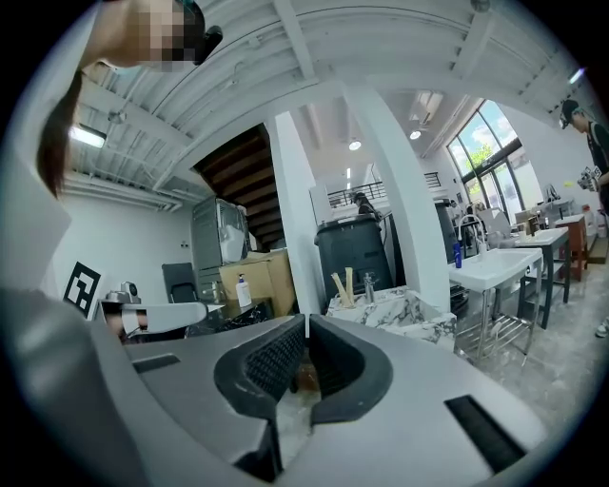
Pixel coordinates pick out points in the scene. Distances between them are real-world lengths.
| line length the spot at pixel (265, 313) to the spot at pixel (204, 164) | 237.7 cm |
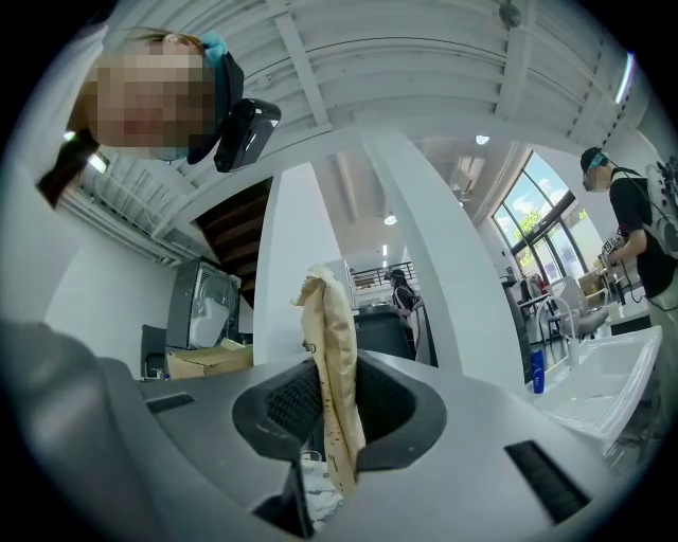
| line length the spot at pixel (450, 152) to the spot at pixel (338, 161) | 318.0 cm |
